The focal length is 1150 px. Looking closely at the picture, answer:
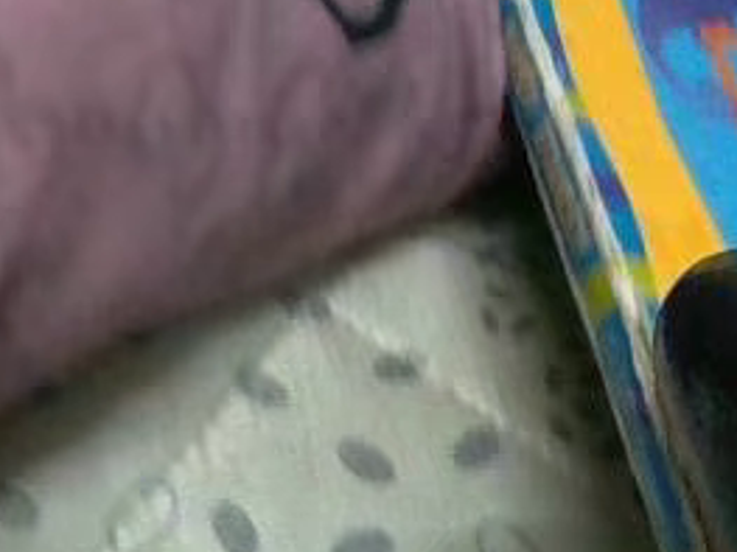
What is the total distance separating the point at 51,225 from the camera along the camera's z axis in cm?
11.3

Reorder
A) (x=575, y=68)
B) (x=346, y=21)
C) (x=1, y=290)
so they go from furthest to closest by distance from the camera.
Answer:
(x=575, y=68) > (x=346, y=21) > (x=1, y=290)

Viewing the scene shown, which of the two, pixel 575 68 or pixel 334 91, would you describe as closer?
pixel 334 91

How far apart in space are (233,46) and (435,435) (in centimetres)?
7.0

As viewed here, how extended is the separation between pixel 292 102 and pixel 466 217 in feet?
0.218

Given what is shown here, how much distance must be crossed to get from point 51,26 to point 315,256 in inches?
2.44

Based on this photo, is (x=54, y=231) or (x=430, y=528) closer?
(x=54, y=231)

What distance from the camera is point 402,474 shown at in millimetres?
165

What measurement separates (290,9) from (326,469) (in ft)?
0.213

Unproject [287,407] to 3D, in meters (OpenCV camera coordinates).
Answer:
(-0.012, 0.019, 0.164)

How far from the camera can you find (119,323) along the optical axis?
12.9 cm

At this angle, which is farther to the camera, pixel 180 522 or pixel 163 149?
pixel 180 522

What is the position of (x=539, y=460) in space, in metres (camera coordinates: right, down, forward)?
(0.025, 0.027, 0.174)

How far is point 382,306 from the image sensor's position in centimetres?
18.0

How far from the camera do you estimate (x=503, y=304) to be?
0.620 ft

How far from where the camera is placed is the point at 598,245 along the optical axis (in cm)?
15.8

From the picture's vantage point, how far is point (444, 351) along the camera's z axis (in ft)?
0.590

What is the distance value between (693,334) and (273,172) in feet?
0.188

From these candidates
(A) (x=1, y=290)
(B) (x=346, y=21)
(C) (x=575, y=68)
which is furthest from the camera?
(C) (x=575, y=68)

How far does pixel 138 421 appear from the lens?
154mm

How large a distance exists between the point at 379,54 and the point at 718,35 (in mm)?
85

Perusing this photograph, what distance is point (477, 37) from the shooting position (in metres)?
0.166

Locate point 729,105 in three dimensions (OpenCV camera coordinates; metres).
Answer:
(0.058, -0.028, 0.194)
